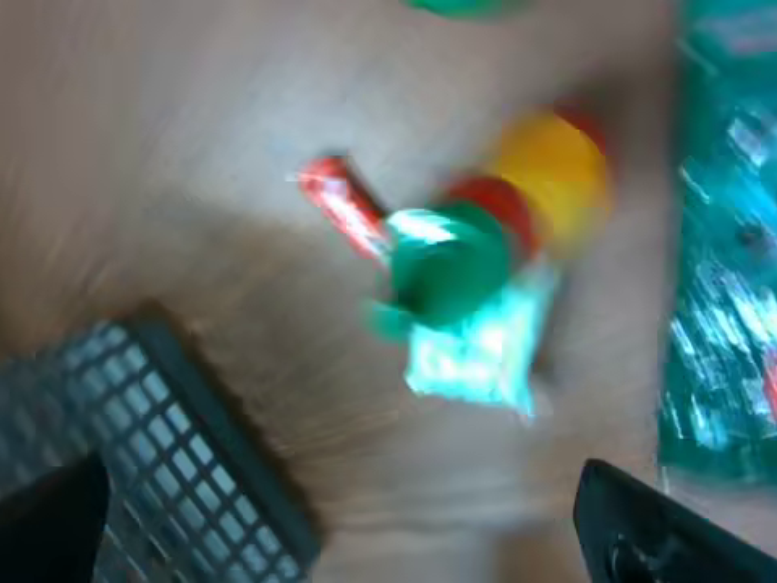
- Left or right: which way must the jaws travel to line up with the bottle @ (x=452, y=261)?
- right
- How far ahead, along the approach direction, is the bag @ (x=768, y=292) from the gripper fingers? Answer in m.
- 0.139 meters
- How far am I from the packet @ (x=476, y=347), measured at the fingertips? Answer in m.
- 0.218 meters
- After going 0.21 meters forward, am I still short of the bottle @ (x=452, y=261)? True or false?
- false
